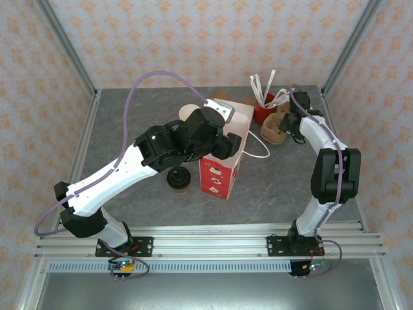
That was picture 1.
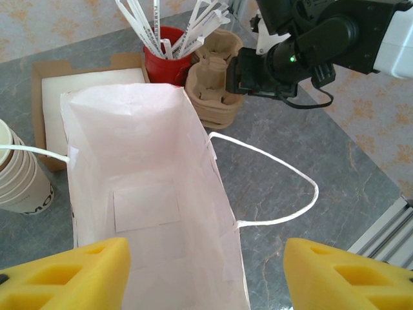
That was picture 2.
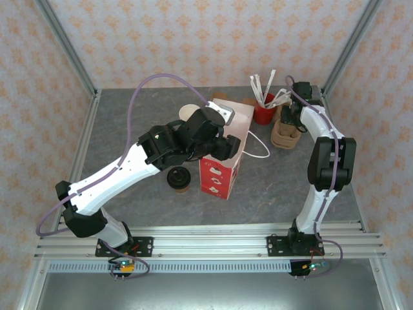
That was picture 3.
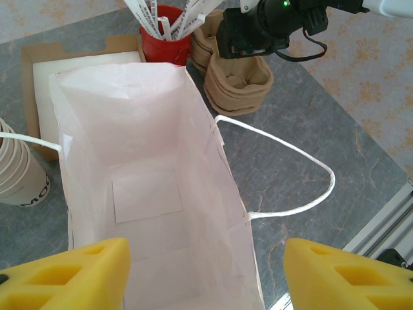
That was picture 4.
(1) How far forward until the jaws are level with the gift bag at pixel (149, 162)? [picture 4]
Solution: Roughly 29.4cm.
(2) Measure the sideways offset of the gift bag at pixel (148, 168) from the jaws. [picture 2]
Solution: 9.2cm to the left.
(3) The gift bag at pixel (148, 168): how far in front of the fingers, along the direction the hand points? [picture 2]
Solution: Roughly 28.1cm.
